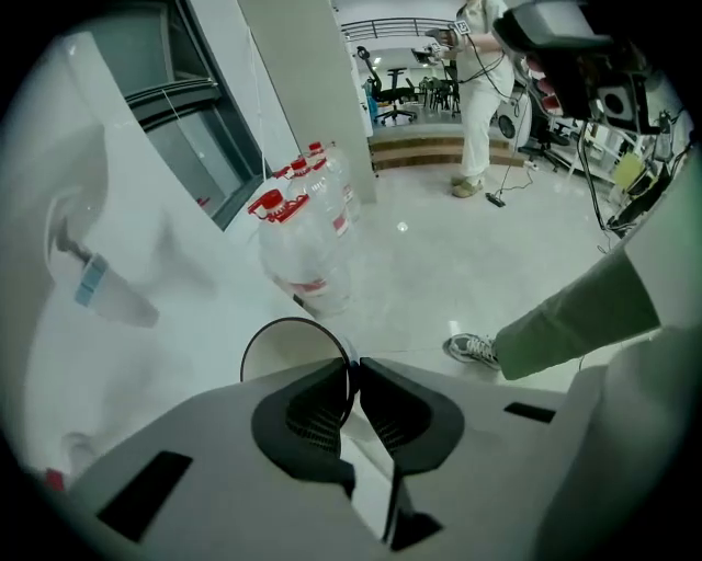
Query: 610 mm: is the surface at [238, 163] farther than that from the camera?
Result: Yep
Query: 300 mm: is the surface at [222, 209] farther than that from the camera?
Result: Yep
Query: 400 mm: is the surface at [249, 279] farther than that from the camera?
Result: Nope
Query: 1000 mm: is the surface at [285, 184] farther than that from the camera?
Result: Nope
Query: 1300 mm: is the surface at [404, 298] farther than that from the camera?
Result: Nope
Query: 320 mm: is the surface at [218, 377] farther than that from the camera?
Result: Nope
